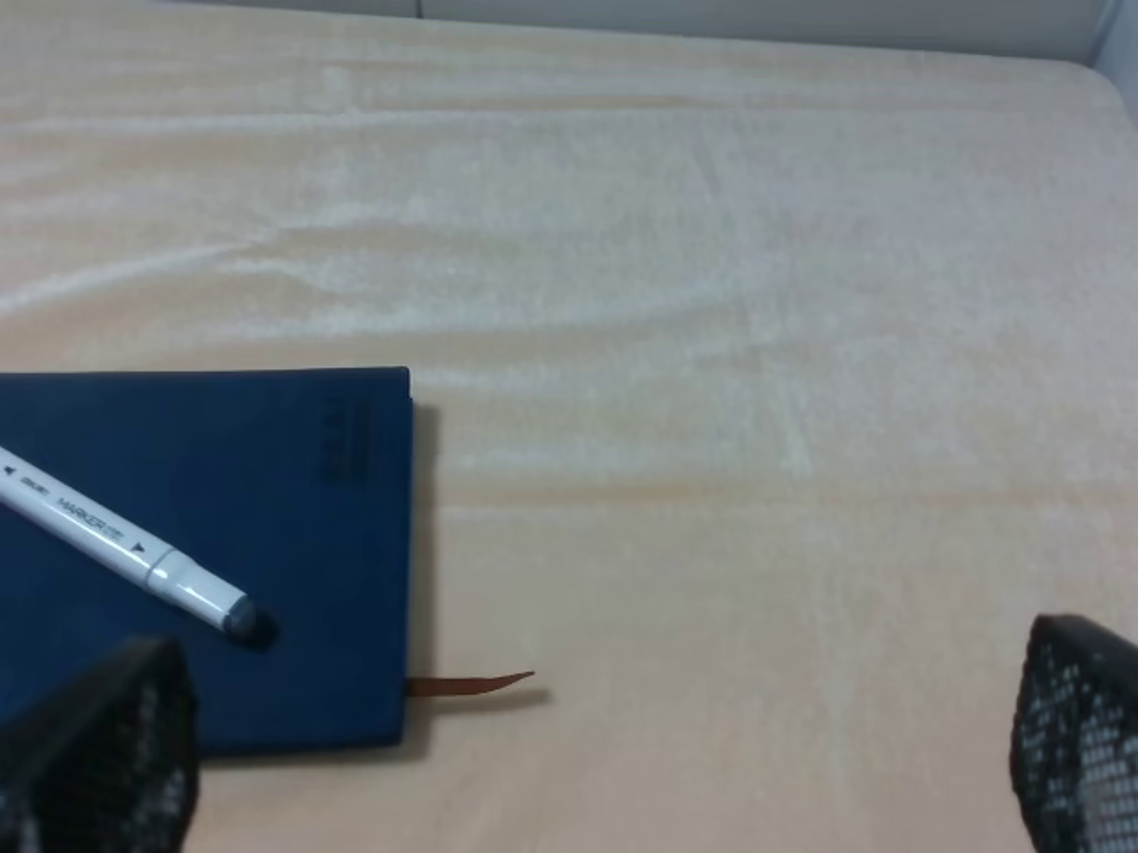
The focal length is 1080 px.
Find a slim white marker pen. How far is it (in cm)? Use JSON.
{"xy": [132, 551], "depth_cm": 36.6}
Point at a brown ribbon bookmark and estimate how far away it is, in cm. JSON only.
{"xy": [420, 688], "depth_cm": 36.8}
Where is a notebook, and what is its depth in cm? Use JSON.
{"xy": [271, 475], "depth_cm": 40.8}
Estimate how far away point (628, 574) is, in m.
0.41
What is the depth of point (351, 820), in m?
0.35
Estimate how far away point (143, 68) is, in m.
0.59
